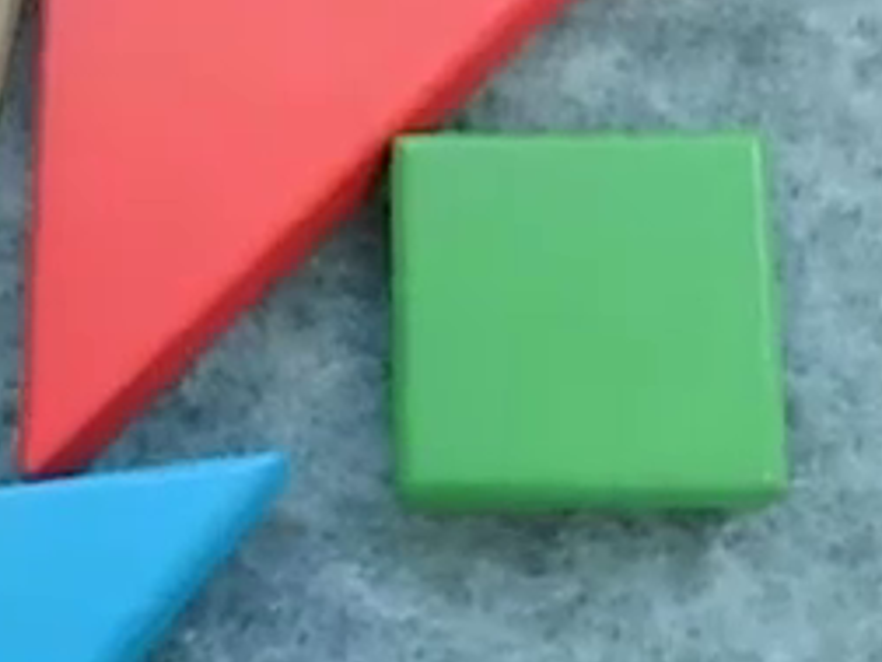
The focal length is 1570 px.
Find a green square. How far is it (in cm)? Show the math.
Pixel: (586, 316)
Edges: (390, 322), (778, 322)
Apparent size = 778 - 390 = 388 px
Real size: about 3.5 cm
Depth = focal length * real size / apparent size = 1570 * 3.5 / 388 = 14.2 cm
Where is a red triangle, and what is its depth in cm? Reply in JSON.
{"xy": [232, 64], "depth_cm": 15.2}
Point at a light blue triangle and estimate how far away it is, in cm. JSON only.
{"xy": [57, 604], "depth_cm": 13.9}
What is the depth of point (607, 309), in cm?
14.3
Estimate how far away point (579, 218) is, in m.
0.146
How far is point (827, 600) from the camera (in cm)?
14.7
